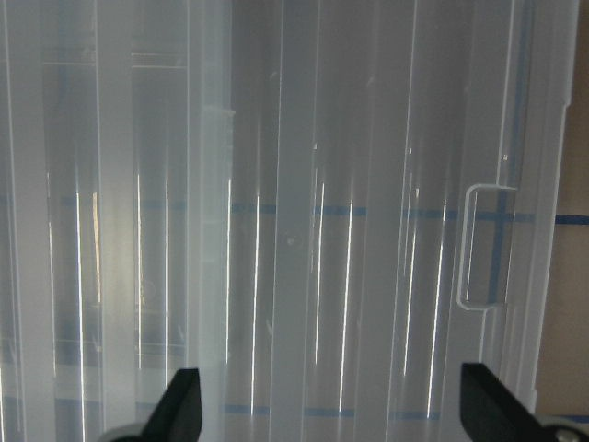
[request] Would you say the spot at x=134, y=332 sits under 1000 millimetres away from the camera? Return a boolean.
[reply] True
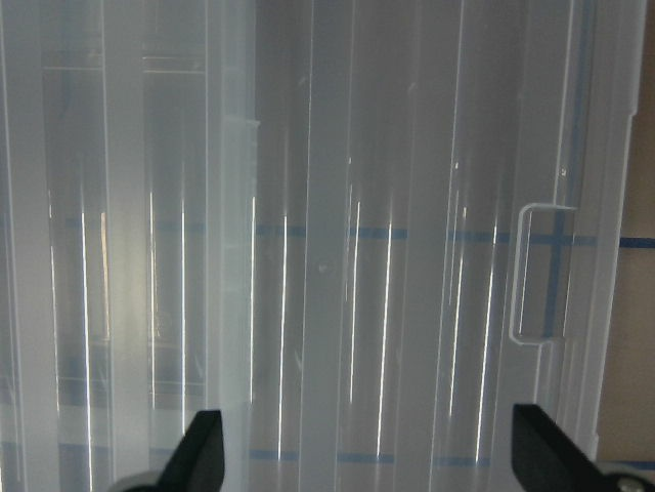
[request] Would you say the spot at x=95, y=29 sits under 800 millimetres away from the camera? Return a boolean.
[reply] True
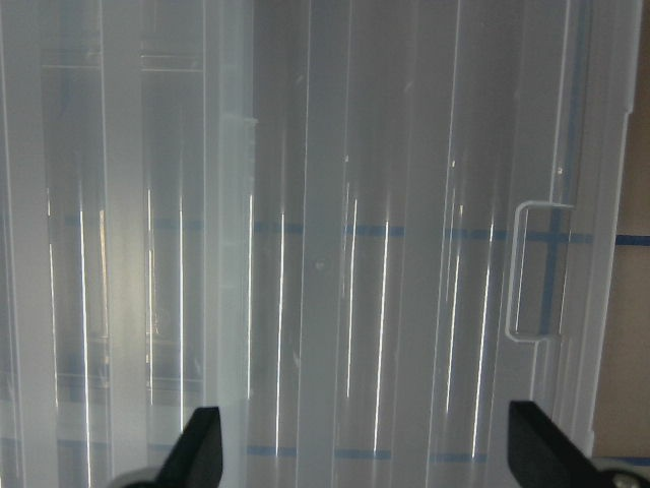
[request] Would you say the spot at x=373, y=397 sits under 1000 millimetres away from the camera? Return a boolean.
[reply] True
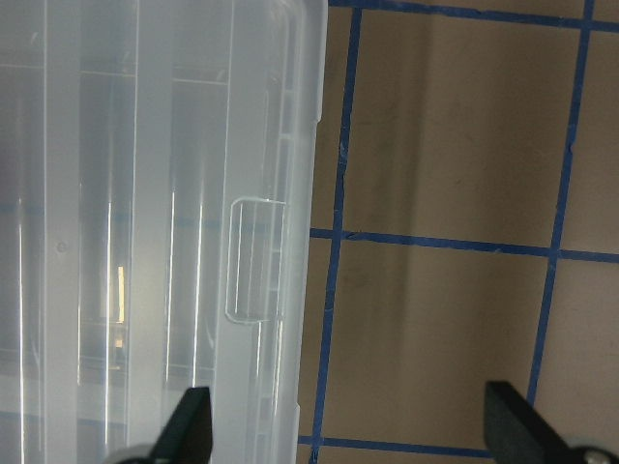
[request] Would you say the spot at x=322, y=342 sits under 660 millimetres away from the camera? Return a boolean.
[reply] True
